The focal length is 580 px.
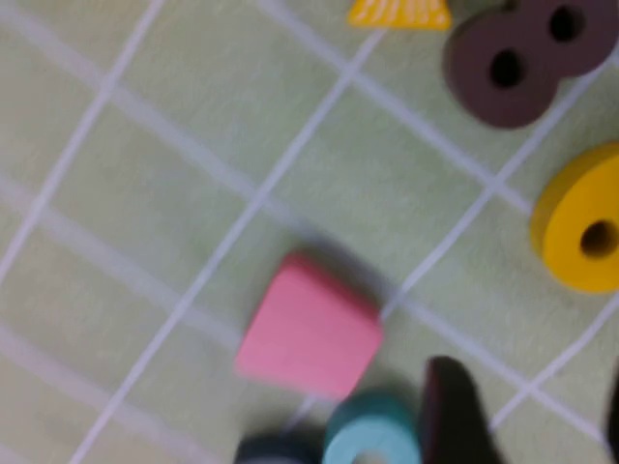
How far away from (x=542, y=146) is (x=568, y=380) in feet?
0.233

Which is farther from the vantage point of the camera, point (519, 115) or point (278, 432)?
point (278, 432)

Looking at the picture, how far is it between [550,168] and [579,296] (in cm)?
3.8

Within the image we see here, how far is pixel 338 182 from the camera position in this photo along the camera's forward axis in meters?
0.151

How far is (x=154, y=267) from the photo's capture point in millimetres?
165

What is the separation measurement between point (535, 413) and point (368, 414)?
5.1 centimetres

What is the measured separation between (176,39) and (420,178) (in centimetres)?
6.9

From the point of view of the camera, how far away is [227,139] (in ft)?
0.490

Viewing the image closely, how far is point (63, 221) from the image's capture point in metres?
0.162

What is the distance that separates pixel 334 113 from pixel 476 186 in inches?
1.60

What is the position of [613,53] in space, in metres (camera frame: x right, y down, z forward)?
(0.074, -0.044, 0.140)

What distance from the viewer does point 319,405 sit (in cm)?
17.9

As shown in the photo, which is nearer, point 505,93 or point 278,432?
point 505,93

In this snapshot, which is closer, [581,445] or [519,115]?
[519,115]

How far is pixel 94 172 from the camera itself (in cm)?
15.6

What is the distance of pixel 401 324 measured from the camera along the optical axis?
0.544 feet

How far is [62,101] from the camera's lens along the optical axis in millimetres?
150

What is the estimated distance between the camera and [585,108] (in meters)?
0.143

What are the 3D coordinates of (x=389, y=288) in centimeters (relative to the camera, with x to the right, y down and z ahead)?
(2.4, 1.4, 16.2)

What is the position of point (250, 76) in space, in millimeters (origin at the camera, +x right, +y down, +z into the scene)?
(-12, -40, 144)

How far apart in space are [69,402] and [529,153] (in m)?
0.154
